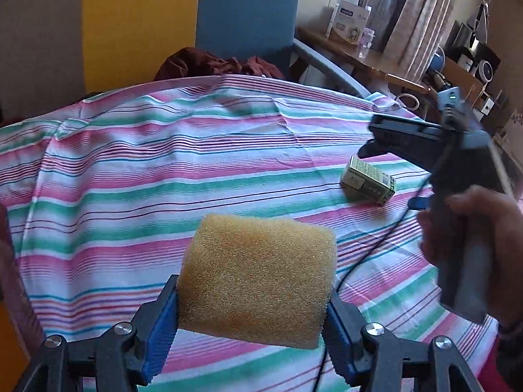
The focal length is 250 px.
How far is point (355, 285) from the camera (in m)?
0.22
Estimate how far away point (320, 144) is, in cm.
35.5
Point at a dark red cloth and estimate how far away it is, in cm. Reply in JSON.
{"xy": [188, 61], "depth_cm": 50.2}
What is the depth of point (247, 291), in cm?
9.5
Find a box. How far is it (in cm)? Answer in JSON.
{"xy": [361, 176], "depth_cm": 28.9}
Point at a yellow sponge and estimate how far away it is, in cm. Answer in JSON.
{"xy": [254, 279], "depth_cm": 9.8}
